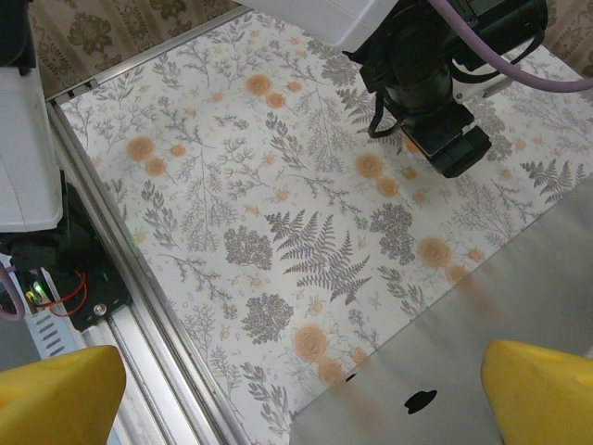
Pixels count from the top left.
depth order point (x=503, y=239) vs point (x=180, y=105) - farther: Point (x=180, y=105)
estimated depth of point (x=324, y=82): 56.4 centimeters
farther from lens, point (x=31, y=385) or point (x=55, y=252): Point (x=55, y=252)
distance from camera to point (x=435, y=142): 38.1 centimeters
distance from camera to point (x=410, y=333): 42.9 centimeters
